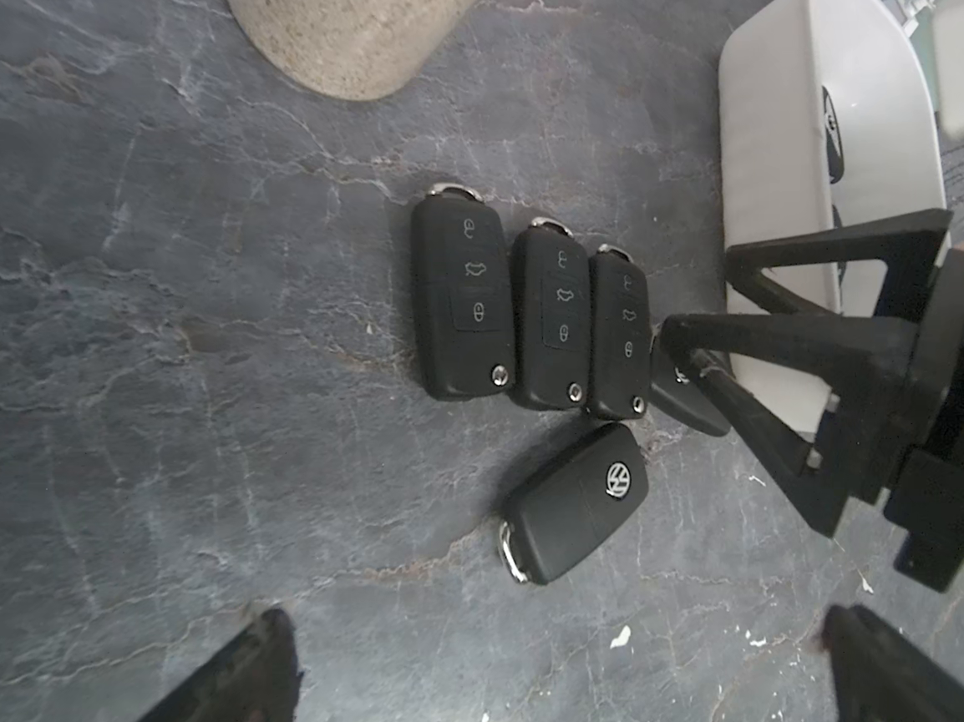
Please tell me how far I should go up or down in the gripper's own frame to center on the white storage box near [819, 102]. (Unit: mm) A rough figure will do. up by 52
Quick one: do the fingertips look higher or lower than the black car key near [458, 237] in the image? Lower
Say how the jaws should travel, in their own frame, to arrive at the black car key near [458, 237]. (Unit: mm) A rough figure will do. left by 34, up by 25, forward by 114
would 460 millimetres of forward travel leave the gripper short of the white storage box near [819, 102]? No
